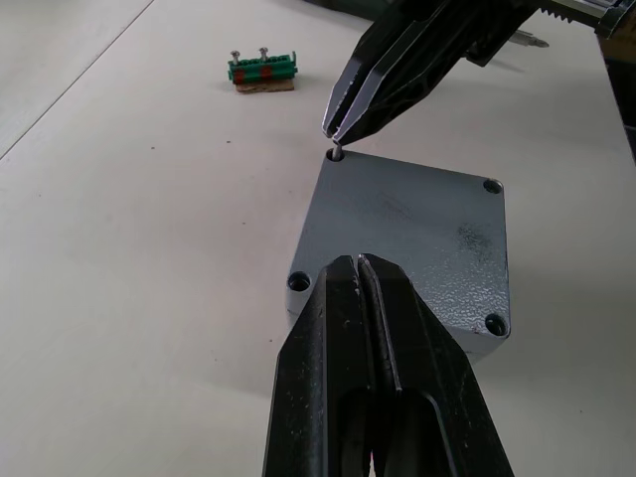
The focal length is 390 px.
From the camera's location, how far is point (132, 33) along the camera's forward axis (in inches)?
12.39

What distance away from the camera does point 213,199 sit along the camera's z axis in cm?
22.3

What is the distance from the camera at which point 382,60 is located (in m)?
0.133

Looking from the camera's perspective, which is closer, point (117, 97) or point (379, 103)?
point (379, 103)

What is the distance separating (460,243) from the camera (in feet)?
0.463

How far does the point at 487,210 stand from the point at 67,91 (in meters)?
0.286

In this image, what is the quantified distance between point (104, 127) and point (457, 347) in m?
0.265

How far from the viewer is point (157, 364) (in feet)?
0.559

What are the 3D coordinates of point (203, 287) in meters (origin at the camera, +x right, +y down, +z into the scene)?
(-0.057, 0.025, 0.192)

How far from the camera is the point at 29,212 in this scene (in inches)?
8.43

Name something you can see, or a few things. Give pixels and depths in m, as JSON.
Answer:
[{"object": "small screw", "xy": [336, 153], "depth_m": 0.151}, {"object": "lid", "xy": [413, 238], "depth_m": 0.140}, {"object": "small green connector strip", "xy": [261, 74], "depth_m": 0.273}]

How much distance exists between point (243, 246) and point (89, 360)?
0.283ft

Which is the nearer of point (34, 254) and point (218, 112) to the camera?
point (34, 254)

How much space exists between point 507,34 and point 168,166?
0.618 feet

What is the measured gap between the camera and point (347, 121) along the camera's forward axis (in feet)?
0.468

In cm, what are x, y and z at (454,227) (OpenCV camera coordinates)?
(5.0, -0.4, 14.4)

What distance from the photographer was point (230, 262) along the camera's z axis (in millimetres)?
200
